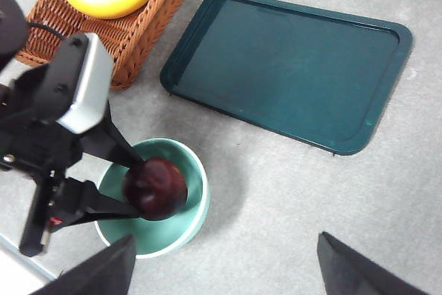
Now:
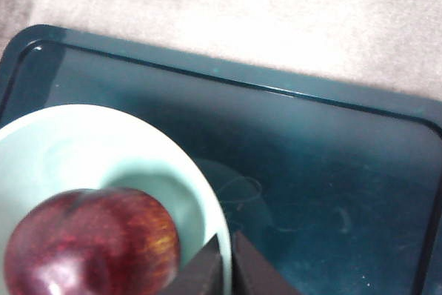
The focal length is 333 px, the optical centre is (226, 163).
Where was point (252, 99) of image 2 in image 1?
[319, 23]
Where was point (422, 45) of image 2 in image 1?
[394, 7]
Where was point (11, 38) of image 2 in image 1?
out of view
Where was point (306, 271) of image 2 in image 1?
[332, 85]
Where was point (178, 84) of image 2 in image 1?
[286, 16]
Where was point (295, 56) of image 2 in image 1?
[340, 9]
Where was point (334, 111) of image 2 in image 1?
[353, 28]
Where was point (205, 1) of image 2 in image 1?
out of view
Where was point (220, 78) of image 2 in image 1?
[306, 13]
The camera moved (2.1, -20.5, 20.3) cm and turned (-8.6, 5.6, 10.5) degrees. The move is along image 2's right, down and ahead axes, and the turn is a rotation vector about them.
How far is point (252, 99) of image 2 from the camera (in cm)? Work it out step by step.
Match in image 1: (319, 23)
Lens distortion: small
Without the rotation = (319, 23) rotated by (8.6, -5.6, -10.5) degrees = (258, -50)
Parallax in y = -50 - 99 = -149 px
Pixels from centre = -50 - 163 = -213 px
Depth = (focal length * move down - pixels from centre * move ahead) / parallax = (333 * (-20.5) - (-213) * 20.3) / (-149) = (-6826.5 - (-4323.9)) / (-149) = -2502.6 / (-149) = 16.8 cm
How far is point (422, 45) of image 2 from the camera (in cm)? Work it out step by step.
Match in image 1: (394, 7)
Lens distortion: small
Without the rotation = (394, 7) rotated by (8.6, -5.6, -10.5) degrees = (332, -78)
Parallax in y = -78 - 45 = -123 px
Pixels from centre = -78 - 163 = -241 px
Depth = (focal length * move down - pixels from centre * move ahead) / parallax = (333 * (-20.5) - (-241) * 20.3) / (-123) = (-6826.5 - (-4892.3)) / (-123) = -1934.2 / (-123) = 15.7 cm
